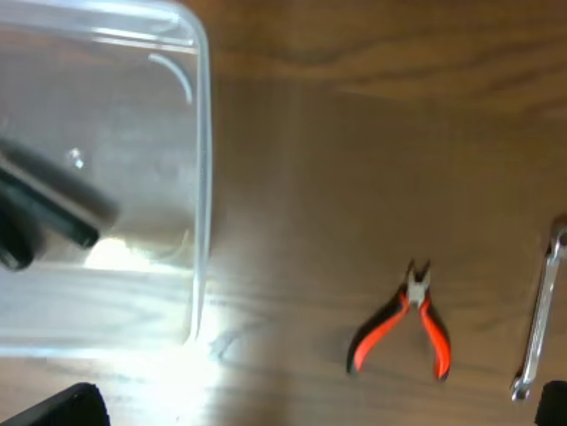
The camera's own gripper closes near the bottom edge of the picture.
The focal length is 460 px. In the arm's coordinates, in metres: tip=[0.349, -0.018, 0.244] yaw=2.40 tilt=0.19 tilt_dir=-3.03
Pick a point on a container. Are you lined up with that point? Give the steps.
Container: at (65, 82)
Spot straight below the gripper: (272, 201)
Gap right in the picture ≈ -0.134 m
Gap up in the picture ≈ 0.082 m
Picture right, in the arm's axes = (cos(yaw), sin(yaw)) = (cos(2.40), sin(2.40)) = (-0.737, 0.675)
Picture up, in the arm's axes = (-sin(yaw), cos(yaw)) = (-0.675, -0.737)
Move = gap right · picture right + gap up · picture up = -0.134 · (-0.737, 0.675) + 0.082 · (-0.675, -0.737) = (0.043, -0.151) m
New position = tip + move = (0.349, -0.018) + (0.043, -0.151) = (0.392, -0.169) m
Length of the move = √(0.043² + (-0.151)²) = 0.157 m
Lined up (within 0.02 m)? 0.157 ≥ 0.02, so no
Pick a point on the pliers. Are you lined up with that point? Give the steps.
Pliers: at (412, 294)
Spot straight below the gripper: (272, 201)
Gap right in the picture ≈ 0.108 m
Gap up in the picture ≈ -0.073 m
Picture right, in the arm's axes = (cos(yaw), sin(yaw)) = (cos(2.40), sin(2.40)) = (-0.737, 0.675)
Picture up, in the arm's axes = (-sin(yaw), cos(yaw)) = (-0.675, -0.737)
Move = gap right · picture right + gap up · picture up = 0.108 · (-0.737, 0.675) + (-0.073) · (-0.675, -0.737) = (-0.030, 0.127) m
New position = tip + move = (0.349, -0.018) + (-0.030, 0.127) = (0.319, 0.109) m
Length of the move = √((-0.030)² + 0.127²) = 0.130 m
Lined up (within 0.02 m)? 0.130 ≥ 0.02, so no
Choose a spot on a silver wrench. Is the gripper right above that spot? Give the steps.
Silver wrench: at (563, 240)
Spot straight below the gripper: (272, 201)
Gap right in the picture ≈ 0.232 m
Gap up in the picture ≈ -0.034 m
Picture right, in the arm's axes = (cos(yaw), sin(yaw)) = (cos(2.40), sin(2.40)) = (-0.737, 0.675)
Picture up, in the arm's axes = (-sin(yaw), cos(yaw)) = (-0.675, -0.737)
Move = gap right · picture right + gap up · picture up = 0.232 · (-0.737, 0.675) + (-0.034) · (-0.675, -0.737) = (-0.148, 0.182) m
New position = tip + move = (0.349, -0.018) + (-0.148, 0.182) = (0.201, 0.164) m
Length of the move = √((-0.148)² + 0.182²) = 0.235 m
Lined up (within 0.02 m)? 0.235 ≥ 0.02, so no
